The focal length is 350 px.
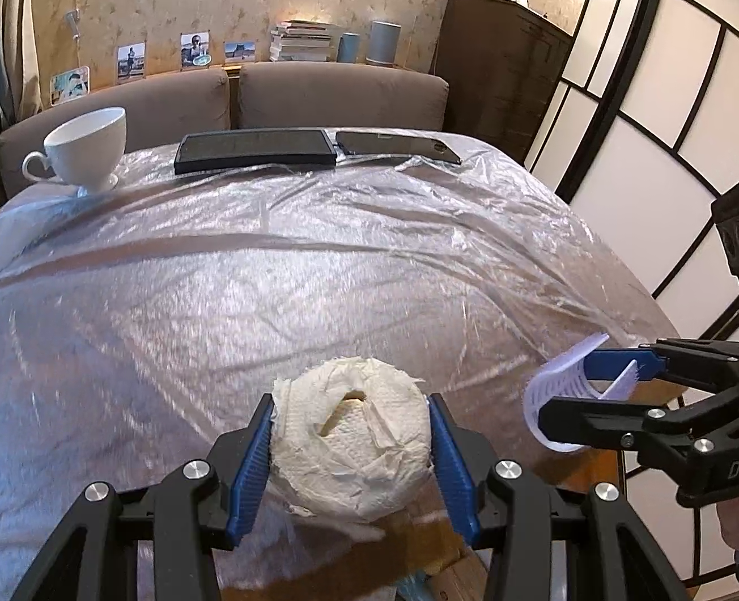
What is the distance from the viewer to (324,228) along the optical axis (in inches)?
9.98

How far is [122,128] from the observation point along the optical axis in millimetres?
224

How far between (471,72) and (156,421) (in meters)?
1.777

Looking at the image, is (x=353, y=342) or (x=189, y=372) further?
(x=353, y=342)

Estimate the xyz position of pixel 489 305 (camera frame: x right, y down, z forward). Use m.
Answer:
(0.084, 0.003, 0.233)

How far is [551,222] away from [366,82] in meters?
1.198

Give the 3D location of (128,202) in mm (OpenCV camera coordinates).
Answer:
(-206, -88, 239)

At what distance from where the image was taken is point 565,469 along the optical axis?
0.159 m

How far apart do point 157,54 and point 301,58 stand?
0.605 meters

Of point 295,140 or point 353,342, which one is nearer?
point 353,342

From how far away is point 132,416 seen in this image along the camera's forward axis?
0.133 m

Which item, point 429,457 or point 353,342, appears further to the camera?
point 353,342

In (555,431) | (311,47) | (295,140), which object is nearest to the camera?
(555,431)

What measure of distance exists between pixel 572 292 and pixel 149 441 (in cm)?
31.9

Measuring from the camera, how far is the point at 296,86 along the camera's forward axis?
111.0 centimetres

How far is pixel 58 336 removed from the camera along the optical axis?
146 mm

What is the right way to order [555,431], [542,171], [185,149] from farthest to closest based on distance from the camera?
[542,171], [185,149], [555,431]

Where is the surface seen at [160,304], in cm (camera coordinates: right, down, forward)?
(-12.4, 0.1, 18.0)

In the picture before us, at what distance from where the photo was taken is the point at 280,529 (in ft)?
0.387

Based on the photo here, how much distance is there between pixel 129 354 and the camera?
15.4cm

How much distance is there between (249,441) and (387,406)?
1.64 inches

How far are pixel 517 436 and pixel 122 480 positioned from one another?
0.202m

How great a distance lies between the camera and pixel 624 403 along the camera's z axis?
104mm
